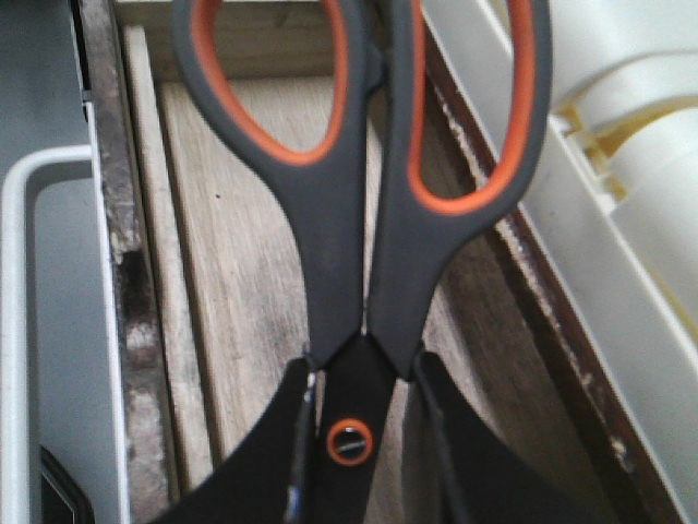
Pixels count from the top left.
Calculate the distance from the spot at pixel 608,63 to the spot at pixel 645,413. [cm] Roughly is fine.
9
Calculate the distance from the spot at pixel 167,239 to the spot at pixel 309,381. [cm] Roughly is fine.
11
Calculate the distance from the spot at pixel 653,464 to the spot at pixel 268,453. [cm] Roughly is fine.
11
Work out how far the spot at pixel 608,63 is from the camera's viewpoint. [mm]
142
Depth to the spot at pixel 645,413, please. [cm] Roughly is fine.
14
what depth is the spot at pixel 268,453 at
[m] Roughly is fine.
0.08
